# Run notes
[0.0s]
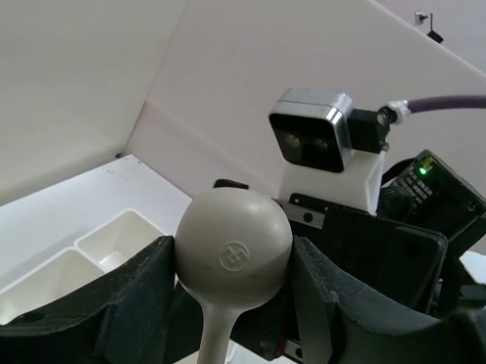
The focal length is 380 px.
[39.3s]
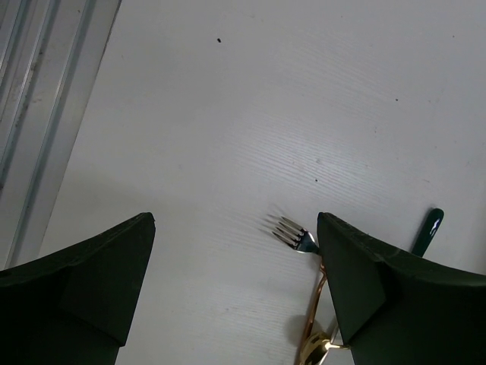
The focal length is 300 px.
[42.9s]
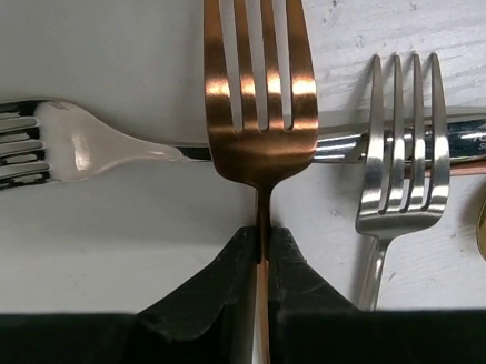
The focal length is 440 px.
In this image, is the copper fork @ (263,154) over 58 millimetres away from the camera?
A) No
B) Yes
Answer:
B) Yes
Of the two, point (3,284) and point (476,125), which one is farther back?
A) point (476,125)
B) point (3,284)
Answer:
B) point (3,284)
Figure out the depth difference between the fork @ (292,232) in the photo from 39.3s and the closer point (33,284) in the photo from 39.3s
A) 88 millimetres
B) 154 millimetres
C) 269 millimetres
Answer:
C) 269 millimetres
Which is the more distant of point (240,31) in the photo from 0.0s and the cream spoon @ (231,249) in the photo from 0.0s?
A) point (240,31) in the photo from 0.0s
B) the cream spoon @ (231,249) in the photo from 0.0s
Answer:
A) point (240,31) in the photo from 0.0s
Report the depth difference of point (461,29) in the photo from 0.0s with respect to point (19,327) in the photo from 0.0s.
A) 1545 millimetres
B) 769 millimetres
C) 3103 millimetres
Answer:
A) 1545 millimetres
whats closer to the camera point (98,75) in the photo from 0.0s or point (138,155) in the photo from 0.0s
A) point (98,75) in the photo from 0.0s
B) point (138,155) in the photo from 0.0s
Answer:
A) point (98,75) in the photo from 0.0s
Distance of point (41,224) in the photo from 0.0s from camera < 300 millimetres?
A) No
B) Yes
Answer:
A) No
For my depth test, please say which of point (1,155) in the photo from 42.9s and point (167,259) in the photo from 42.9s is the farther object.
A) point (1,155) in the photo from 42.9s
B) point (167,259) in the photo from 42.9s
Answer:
B) point (167,259) in the photo from 42.9s
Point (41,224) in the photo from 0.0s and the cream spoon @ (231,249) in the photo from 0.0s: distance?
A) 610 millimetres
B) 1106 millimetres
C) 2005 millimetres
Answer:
A) 610 millimetres
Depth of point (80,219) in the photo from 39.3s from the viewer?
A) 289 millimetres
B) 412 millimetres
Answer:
A) 289 millimetres
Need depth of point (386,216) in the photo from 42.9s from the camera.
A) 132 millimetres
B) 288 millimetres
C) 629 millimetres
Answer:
A) 132 millimetres
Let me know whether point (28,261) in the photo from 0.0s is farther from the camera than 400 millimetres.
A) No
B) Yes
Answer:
B) Yes
